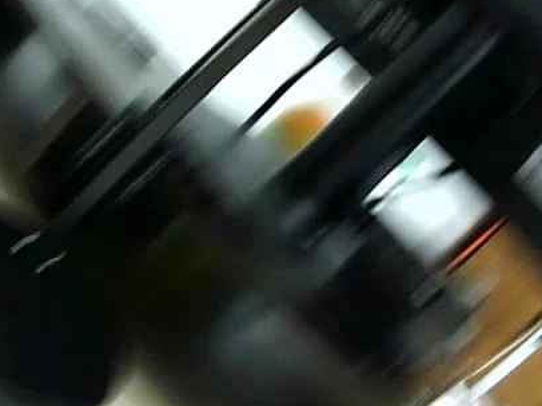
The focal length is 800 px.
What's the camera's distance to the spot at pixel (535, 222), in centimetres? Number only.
48.7
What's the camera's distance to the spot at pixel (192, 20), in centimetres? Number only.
69.5
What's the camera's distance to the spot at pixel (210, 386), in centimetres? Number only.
47.4
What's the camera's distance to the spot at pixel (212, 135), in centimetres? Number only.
47.2
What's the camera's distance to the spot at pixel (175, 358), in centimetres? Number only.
47.5
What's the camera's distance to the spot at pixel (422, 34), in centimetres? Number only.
46.4
